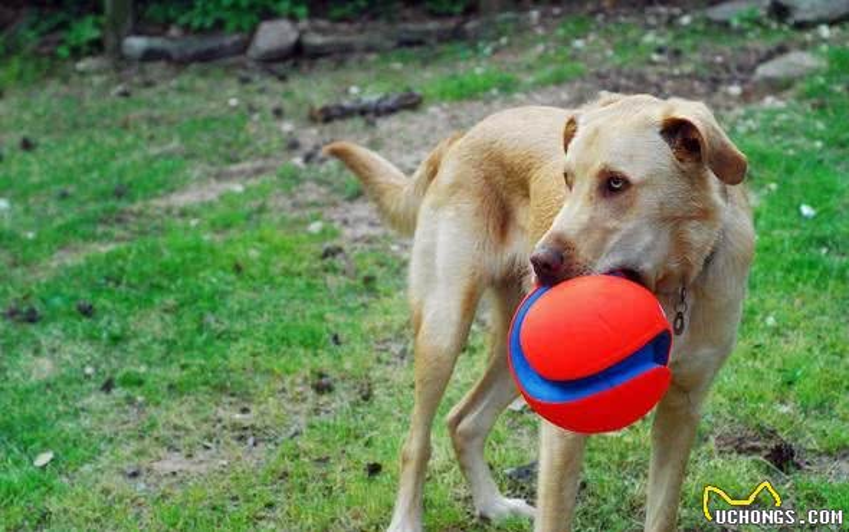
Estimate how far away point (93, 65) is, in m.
12.06
